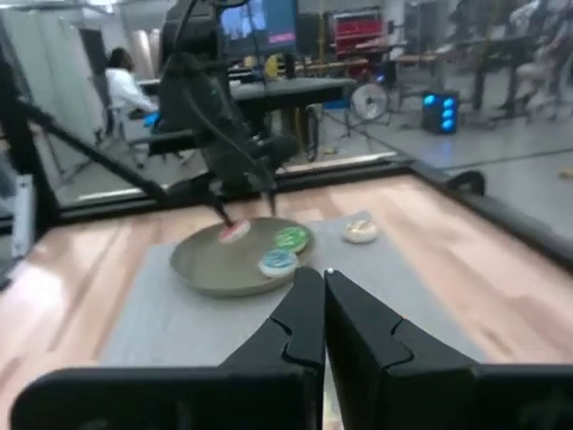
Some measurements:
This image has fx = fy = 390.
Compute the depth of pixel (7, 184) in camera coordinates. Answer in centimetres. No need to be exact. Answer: 208 cm
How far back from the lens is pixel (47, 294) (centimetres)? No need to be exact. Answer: 51 cm
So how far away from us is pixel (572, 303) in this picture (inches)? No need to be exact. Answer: 16 in
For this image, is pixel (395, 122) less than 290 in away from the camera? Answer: yep
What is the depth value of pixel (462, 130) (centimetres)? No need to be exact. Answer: 451 cm
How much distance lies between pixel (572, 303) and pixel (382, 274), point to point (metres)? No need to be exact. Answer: 0.20 m
